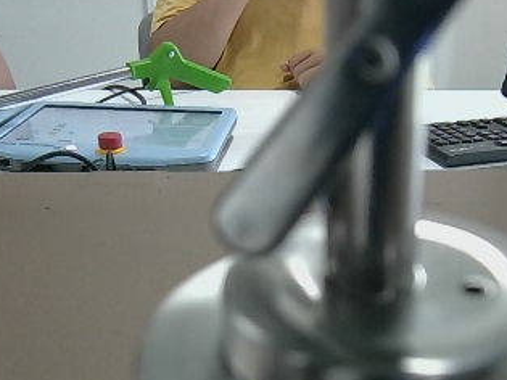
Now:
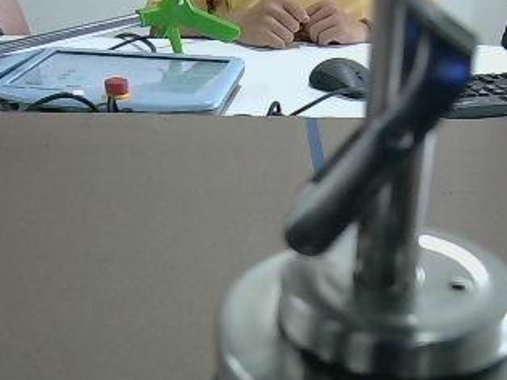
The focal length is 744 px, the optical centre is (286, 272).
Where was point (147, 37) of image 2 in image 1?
[136, 89]
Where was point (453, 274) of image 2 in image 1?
moved
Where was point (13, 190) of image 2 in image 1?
[15, 258]
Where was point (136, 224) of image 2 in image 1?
[147, 291]
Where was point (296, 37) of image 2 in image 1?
[286, 86]
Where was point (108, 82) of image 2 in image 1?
[101, 137]
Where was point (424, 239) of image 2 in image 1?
moved
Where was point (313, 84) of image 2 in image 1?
hidden
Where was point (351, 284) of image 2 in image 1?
moved
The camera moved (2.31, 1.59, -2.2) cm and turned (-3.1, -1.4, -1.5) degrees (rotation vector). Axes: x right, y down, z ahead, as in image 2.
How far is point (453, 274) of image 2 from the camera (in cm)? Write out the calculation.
Match in image 1: it moved, so can't triangulate
Depth by eye ≈ 12.5 cm
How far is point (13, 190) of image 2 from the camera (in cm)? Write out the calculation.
Match in image 1: (15, 258)
Lens distortion: small
Without the rotation = (15, 258) rotated by (3.1, 1.4, 1.5) degrees = (36, 211)
Disparity in x = 36 - 13 = 23 px
Pixels from centre = 36 - 286 = -250 px
Depth = (focal length · move right - pixels from centre · move ahead) / disparity = (744 · 2.31 - (-250) · (-2.2)) / 23 = (1718.64 - 550) / 23 = 1168.64 / 23 = 50.8 cm
